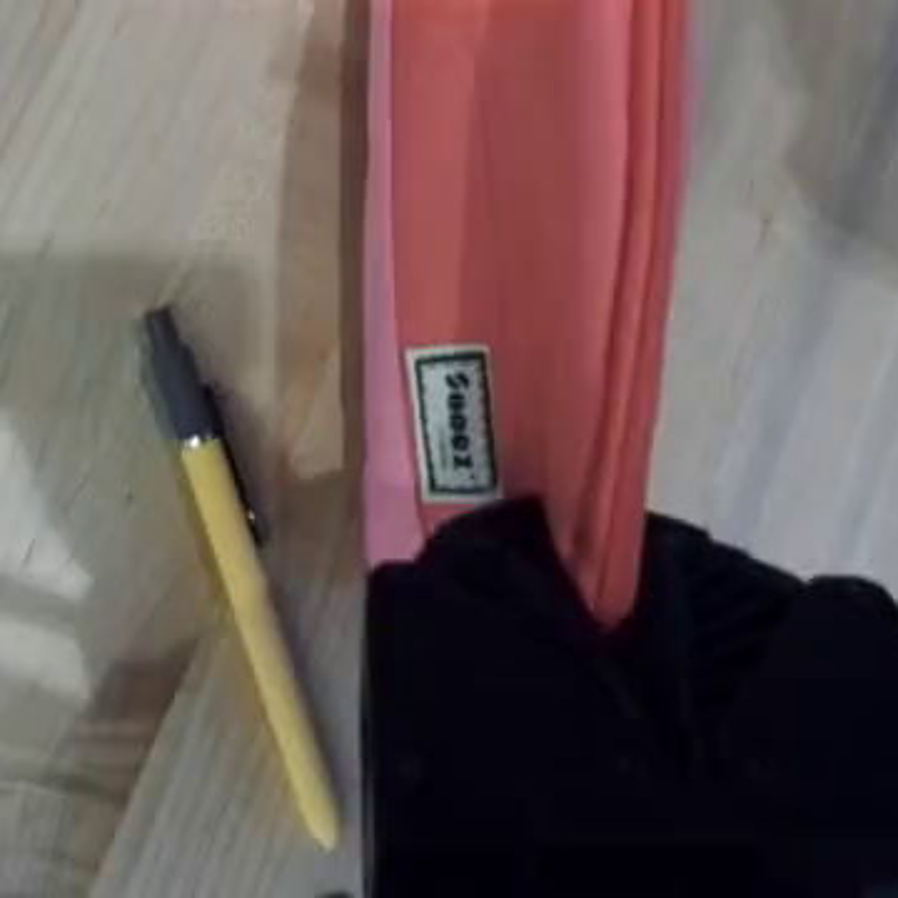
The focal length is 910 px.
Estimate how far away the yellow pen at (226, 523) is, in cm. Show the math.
Actual span ≈ 14.6 cm
Opposite edges: (158, 311), (330, 845)
Span in pixels = √((330 - 158)² + (845 - 311)²) = 561 px
Depth = focal length · actual span / span in pixels = 910 · 14.6 / 561 = 23.7 cm
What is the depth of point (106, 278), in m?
0.22
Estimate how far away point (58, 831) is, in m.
0.22
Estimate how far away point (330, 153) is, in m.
0.24
